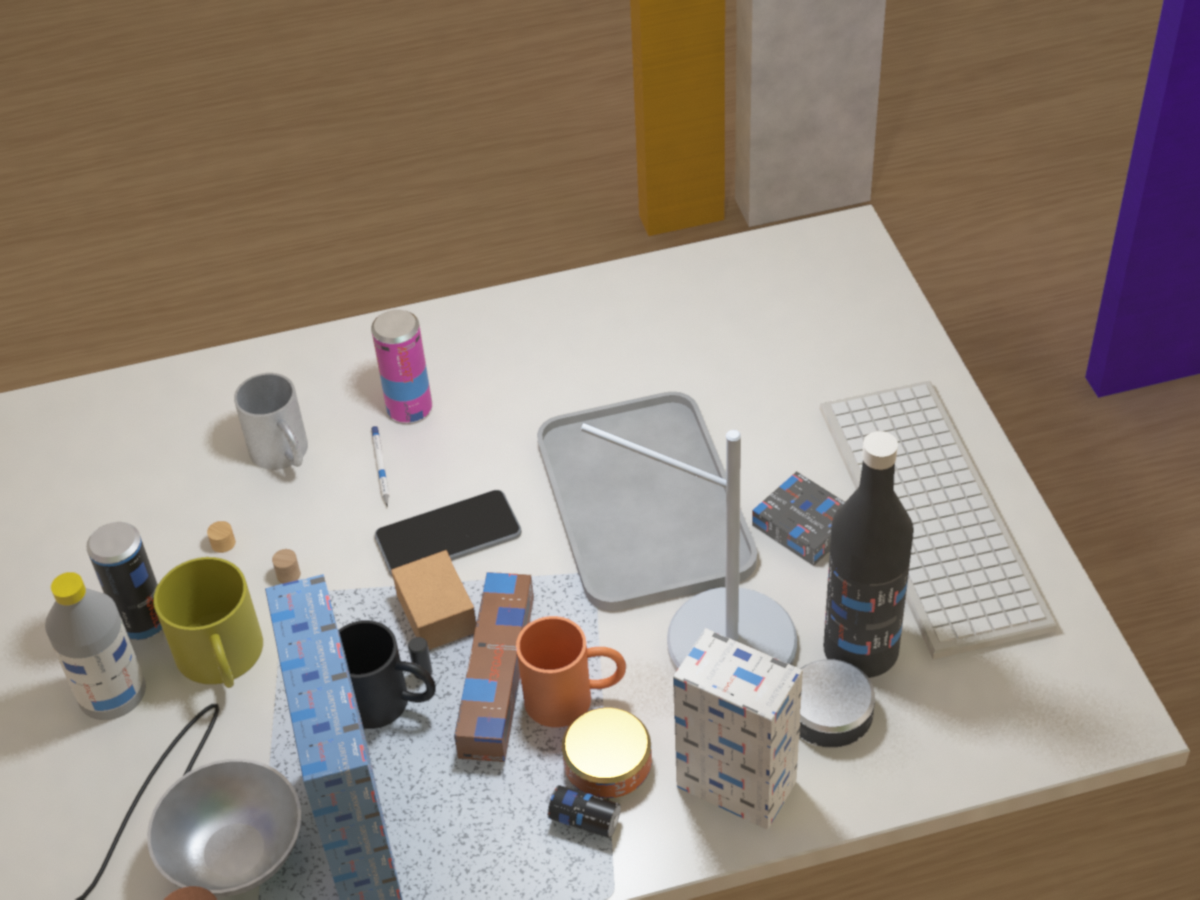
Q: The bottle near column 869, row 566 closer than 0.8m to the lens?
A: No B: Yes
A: A
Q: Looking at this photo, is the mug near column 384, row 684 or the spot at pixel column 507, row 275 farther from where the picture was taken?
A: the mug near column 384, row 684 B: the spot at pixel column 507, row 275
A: B
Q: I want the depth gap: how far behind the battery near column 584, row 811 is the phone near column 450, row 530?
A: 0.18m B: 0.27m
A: B
